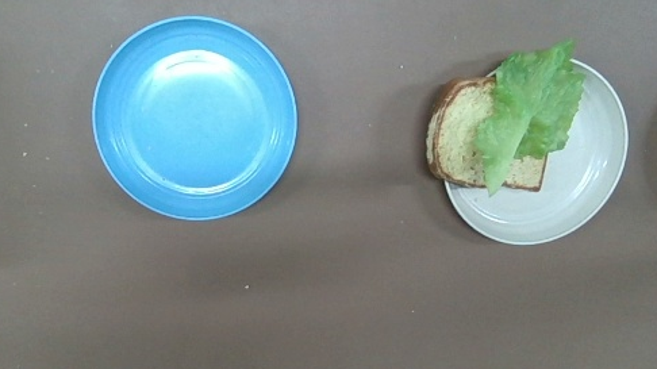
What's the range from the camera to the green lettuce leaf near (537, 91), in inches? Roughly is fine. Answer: 19 in
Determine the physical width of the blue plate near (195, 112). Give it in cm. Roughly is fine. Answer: 20 cm
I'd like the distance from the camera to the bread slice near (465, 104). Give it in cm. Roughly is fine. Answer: 50 cm
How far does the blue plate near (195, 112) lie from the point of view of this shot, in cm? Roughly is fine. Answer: 53 cm
